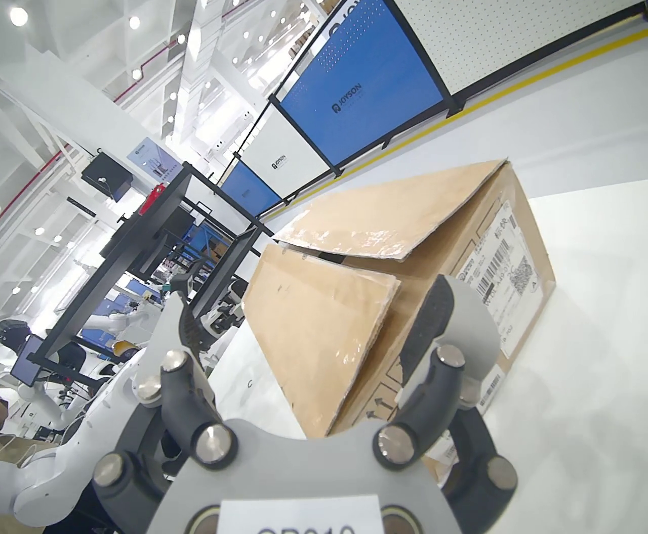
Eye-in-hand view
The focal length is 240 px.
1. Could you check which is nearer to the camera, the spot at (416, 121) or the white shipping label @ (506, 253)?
The white shipping label @ (506, 253).
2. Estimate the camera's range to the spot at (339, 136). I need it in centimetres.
It's about 265.3 cm away.
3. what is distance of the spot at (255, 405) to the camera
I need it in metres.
It's 0.507 m away.
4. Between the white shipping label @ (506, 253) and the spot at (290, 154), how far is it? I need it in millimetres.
Around 3443 mm.
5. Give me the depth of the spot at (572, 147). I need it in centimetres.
It's 96.4 cm away.
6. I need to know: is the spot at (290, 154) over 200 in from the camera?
no
